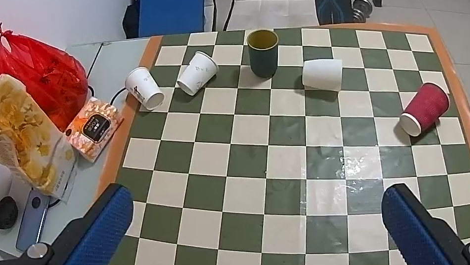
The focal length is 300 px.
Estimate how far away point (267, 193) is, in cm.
58.2
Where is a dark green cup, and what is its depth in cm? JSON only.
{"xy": [262, 53], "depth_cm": 69.8}
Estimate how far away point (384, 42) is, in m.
0.82
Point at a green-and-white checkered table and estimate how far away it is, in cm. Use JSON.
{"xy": [294, 167], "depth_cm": 61.3}
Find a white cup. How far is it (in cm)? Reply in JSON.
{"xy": [322, 73], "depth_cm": 67.8}
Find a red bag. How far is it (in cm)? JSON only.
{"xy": [40, 72], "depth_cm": 60.6}
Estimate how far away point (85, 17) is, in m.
1.01
